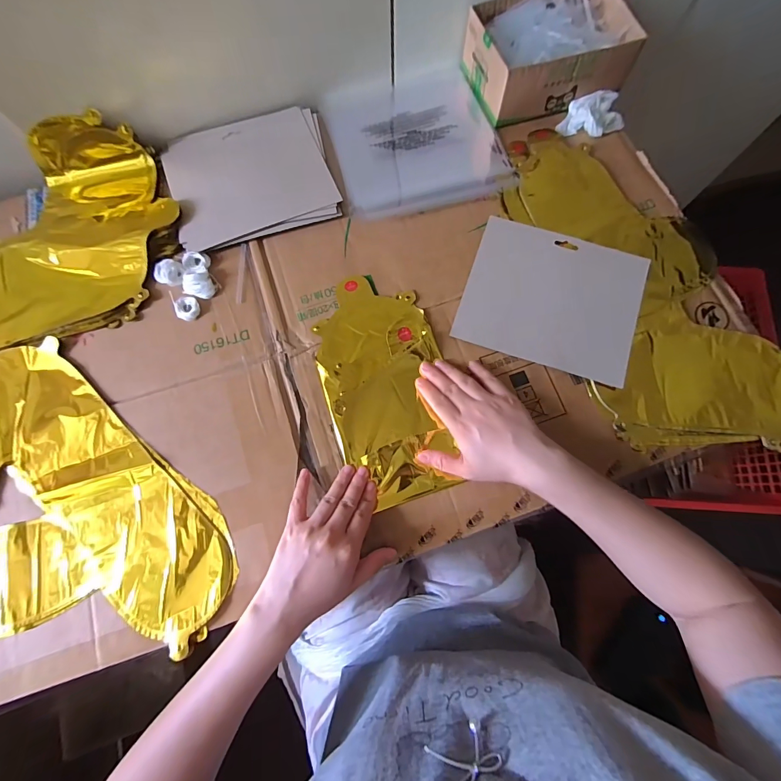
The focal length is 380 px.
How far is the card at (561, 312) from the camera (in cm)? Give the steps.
Edge pixels: (468, 276), (636, 327)
Physical span ≈ 20.1 cm
Span in pixels = √((636 − 468)² + (327 − 276)²) = 176 px
Distance from the camera = focal length × physical span ÷ span in pixels = 380 × 20.1 ÷ 176 = 43.4 cm
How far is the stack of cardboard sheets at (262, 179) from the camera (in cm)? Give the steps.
Edge pixels: (172, 198), (325, 157)
Physical span ≈ 19.9 cm
Span in pixels = √((325 − 172)² + (198 − 157)²) = 158 px
Distance from the camera = focal length × physical span ÷ span in pixels = 380 × 19.9 ÷ 158 = 47.9 cm
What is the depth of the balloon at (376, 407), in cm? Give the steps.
Edge pixels: (353, 277), (416, 498)
Physical span ≈ 25.4 cm
Span in pixels = √((416 − 353)² + (498 − 277)²) = 230 px
Distance from the camera = focal length × physical span ÷ span in pixels = 380 × 25.4 ÷ 230 = 42.0 cm
